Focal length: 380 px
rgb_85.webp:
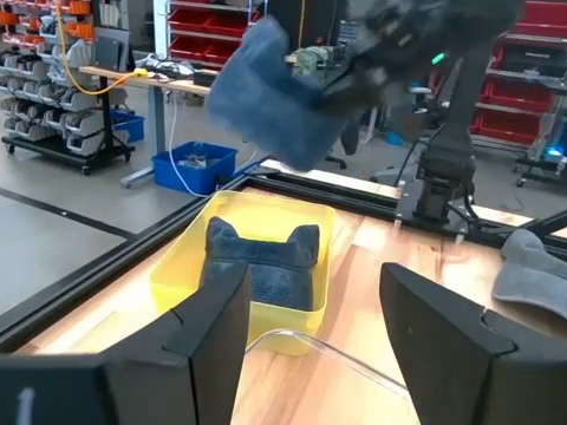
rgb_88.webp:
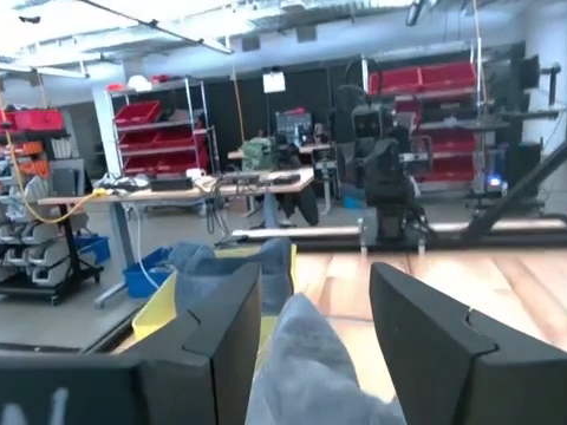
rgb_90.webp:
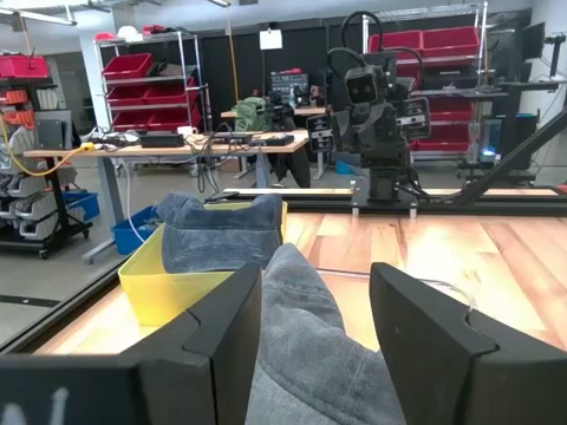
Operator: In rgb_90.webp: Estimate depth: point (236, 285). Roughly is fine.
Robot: 0.1 meters
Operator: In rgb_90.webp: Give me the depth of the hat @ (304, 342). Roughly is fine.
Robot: 0.2 meters
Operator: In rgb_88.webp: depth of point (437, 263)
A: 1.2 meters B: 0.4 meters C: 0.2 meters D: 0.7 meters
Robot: D: 0.7 meters
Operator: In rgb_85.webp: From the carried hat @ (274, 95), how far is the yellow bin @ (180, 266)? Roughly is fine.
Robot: 0.2 meters
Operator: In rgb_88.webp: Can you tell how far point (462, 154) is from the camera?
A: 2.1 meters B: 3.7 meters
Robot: B: 3.7 meters
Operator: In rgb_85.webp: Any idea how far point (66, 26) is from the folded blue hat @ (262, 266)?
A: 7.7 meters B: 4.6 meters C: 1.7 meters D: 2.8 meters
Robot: D: 2.8 meters
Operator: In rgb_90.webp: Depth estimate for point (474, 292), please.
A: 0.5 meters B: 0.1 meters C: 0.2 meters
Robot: A: 0.5 meters
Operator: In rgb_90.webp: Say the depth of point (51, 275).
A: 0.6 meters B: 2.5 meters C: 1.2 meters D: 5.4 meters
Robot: B: 2.5 meters
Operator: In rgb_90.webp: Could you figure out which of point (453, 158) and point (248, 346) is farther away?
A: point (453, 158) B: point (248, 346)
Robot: A: point (453, 158)
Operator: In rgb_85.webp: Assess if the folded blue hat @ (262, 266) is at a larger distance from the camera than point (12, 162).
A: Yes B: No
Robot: B: No
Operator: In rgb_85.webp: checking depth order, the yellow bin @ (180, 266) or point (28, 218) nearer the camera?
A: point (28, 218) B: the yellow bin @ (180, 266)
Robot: B: the yellow bin @ (180, 266)
